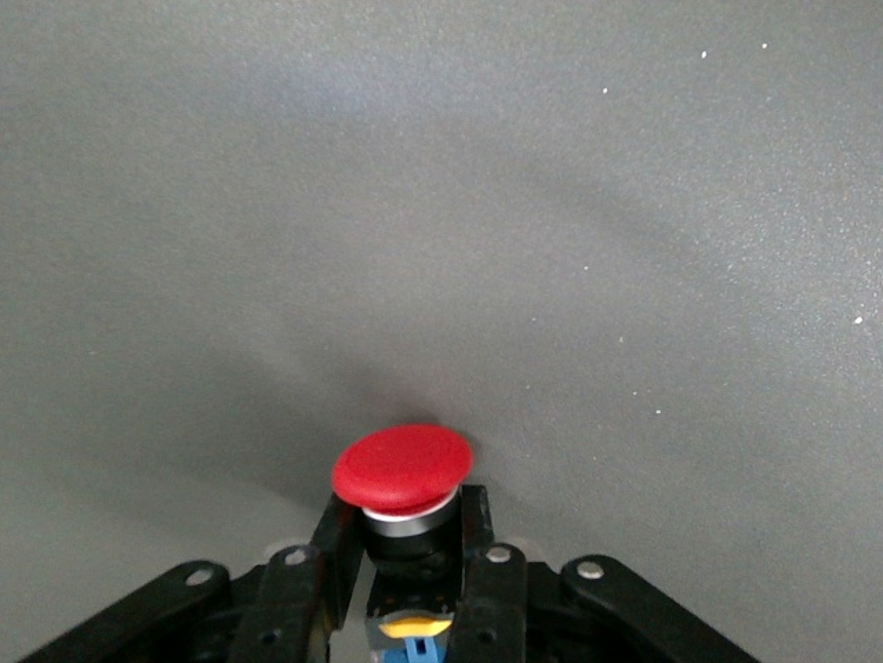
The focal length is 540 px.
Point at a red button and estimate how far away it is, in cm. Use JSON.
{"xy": [400, 470], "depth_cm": 13.8}
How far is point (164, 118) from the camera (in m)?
0.15
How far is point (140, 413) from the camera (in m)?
0.17
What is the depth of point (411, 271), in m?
0.15
